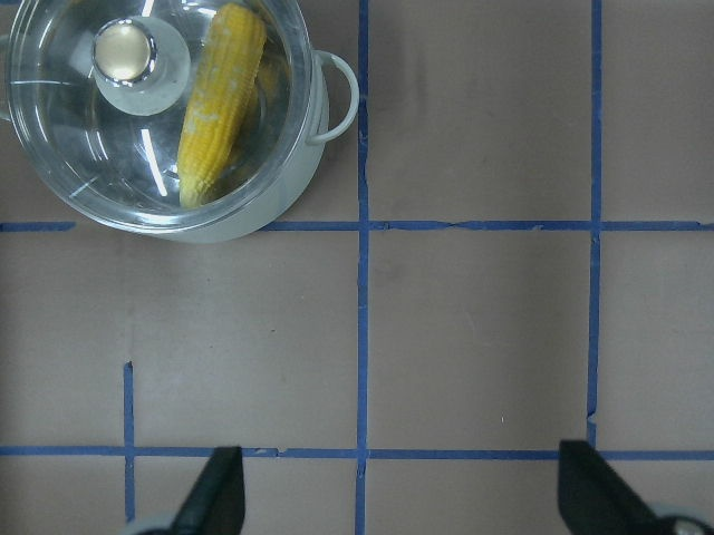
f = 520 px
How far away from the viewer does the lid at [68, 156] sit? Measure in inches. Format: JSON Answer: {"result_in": 16.6}
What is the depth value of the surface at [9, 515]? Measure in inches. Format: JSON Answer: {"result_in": 21.6}
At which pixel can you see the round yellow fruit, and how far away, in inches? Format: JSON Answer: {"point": null, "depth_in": null}
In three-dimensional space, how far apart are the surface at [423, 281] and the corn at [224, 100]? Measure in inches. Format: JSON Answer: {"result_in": 10.0}
